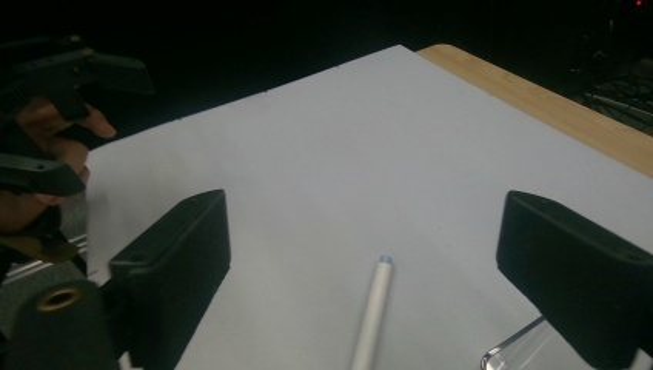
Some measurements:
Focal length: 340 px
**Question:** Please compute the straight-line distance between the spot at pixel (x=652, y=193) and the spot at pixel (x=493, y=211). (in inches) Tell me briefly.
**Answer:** From the spot at pixel (x=652, y=193) to the spot at pixel (x=493, y=211) it is 5.9 in.

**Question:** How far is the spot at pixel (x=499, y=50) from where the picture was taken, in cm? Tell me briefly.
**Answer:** The range from the camera to the spot at pixel (x=499, y=50) is 148.1 cm.

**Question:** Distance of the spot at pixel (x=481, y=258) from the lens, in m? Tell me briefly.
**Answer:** The spot at pixel (x=481, y=258) lies at roughly 0.280 m from the camera.

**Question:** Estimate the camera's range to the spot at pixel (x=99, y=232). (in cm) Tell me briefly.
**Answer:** The z-distance from the camera to the spot at pixel (x=99, y=232) is 33.2 cm.

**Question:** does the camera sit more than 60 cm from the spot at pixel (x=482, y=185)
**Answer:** No.

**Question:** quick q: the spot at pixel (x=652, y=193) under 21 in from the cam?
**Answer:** Yes.

